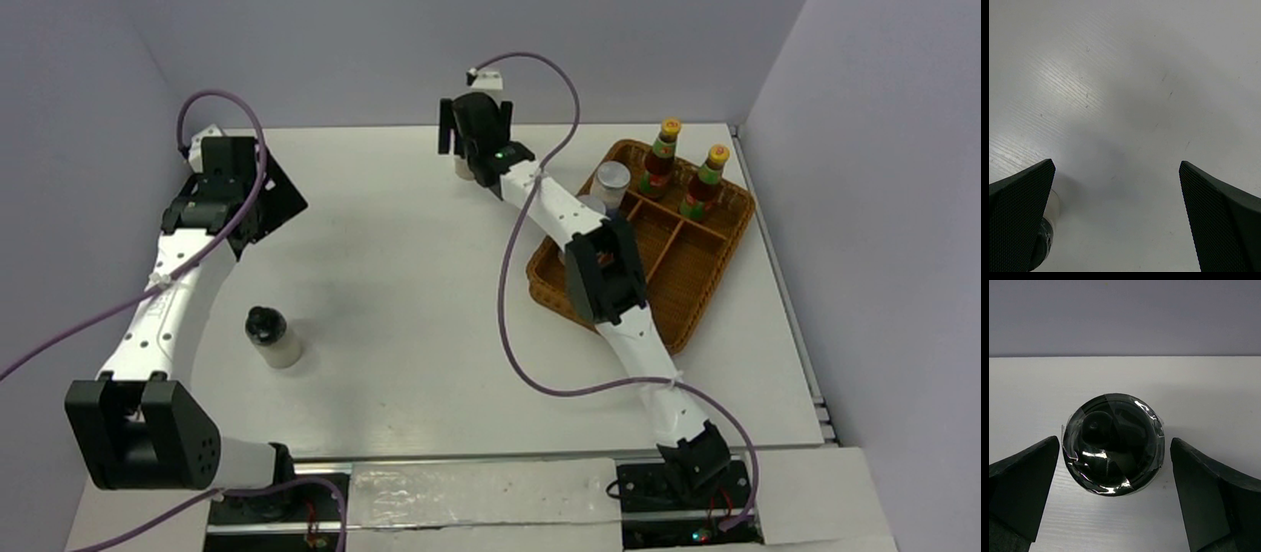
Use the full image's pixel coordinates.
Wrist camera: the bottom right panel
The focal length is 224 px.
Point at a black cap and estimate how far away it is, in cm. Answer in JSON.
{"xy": [1113, 444], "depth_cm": 11.4}
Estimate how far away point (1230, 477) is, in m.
0.082
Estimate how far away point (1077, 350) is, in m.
0.264
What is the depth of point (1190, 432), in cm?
22.7
